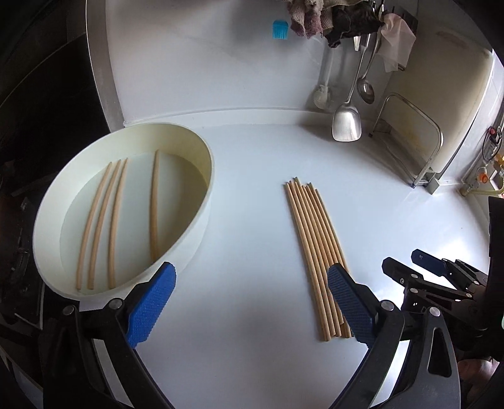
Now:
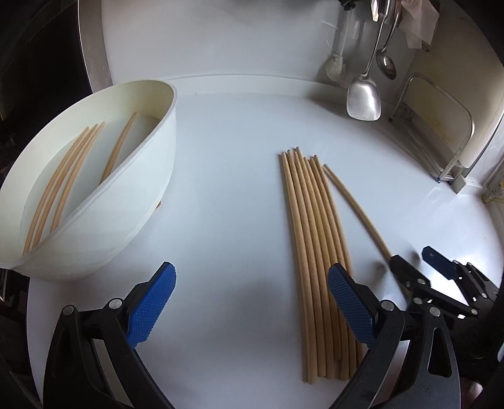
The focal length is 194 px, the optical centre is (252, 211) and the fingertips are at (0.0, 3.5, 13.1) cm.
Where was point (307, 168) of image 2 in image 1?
[305, 194]
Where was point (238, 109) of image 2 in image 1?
[243, 143]
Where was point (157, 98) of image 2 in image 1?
[177, 138]
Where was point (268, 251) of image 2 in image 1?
[282, 260]
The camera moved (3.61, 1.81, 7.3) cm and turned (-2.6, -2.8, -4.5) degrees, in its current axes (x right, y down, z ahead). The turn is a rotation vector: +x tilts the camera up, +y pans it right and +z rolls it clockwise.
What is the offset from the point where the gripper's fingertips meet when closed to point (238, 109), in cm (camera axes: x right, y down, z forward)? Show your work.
In image 1: (243, 143)
Lens distortion: too large to triangulate
Depth by eye ~ 29.4 cm
Right of the camera ~ -2.3 cm
Down from the camera ~ -17.1 cm
From the fingertips = (right, down, depth) - fingertips = (-2.3, -17.1, 29.4) - (0.0, 3.5, 13.1) = (-2.3, -20.6, 16.3) cm
Would the fingertips close on that exact spot? no
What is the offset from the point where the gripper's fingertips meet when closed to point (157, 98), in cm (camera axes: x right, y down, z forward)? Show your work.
In image 1: (177, 138)
Lens distortion: too large to triangulate
Depth by eye ~ 19.8 cm
Right of the camera ~ -12.3 cm
Down from the camera ~ -14.6 cm
From the fingertips = (right, down, depth) - fingertips = (-12.3, -14.6, 19.8) - (0.0, 3.5, 13.1) = (-12.3, -18.1, 6.7) cm
Would the fingertips close on that exact spot? no
